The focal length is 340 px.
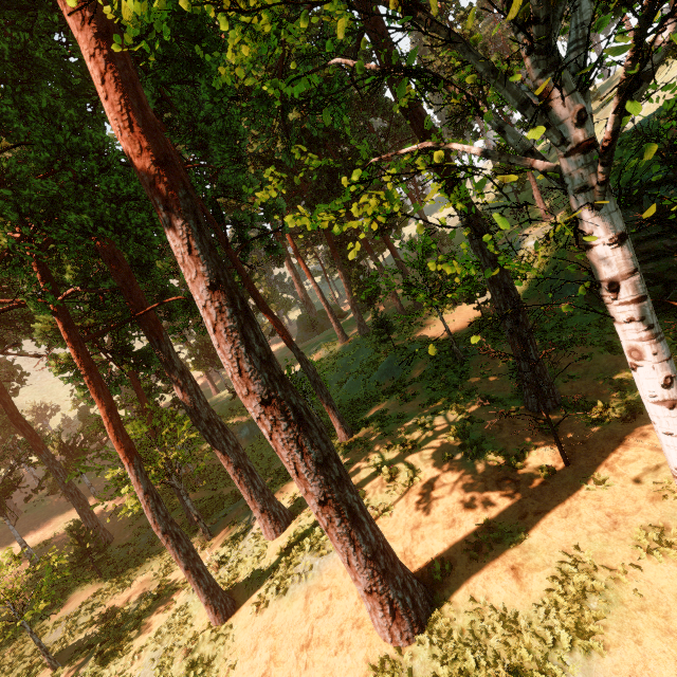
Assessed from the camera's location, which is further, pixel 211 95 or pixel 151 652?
pixel 151 652

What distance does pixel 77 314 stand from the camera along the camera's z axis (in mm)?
13039

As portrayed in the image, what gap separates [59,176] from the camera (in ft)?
35.9

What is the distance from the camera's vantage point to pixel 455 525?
9.81 metres

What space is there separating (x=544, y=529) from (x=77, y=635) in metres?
19.9

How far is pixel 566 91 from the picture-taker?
469cm

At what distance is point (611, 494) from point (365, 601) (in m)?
6.80

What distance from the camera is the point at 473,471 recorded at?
11.6 metres

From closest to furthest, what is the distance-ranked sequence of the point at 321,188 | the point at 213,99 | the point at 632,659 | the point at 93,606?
the point at 632,659 → the point at 213,99 → the point at 93,606 → the point at 321,188

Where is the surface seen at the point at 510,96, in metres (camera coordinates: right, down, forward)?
(2.38, -3.35, 4.70)

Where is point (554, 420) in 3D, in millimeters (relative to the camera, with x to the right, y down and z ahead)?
(7764, 2942, 12148)

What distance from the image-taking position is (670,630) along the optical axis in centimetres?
576

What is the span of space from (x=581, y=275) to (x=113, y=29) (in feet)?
77.9

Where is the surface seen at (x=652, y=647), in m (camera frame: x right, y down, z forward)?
(5.26, 5.18, 5.67)

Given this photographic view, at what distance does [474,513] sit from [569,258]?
18808mm

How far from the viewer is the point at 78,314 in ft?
42.9

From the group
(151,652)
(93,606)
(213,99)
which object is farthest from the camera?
(93,606)

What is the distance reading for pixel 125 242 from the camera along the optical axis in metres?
10.4

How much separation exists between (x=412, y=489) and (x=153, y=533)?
19.1 meters

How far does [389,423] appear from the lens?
1678 centimetres

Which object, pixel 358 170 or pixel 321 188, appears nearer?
pixel 358 170

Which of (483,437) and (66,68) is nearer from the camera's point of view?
(66,68)

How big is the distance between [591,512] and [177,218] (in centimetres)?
1172
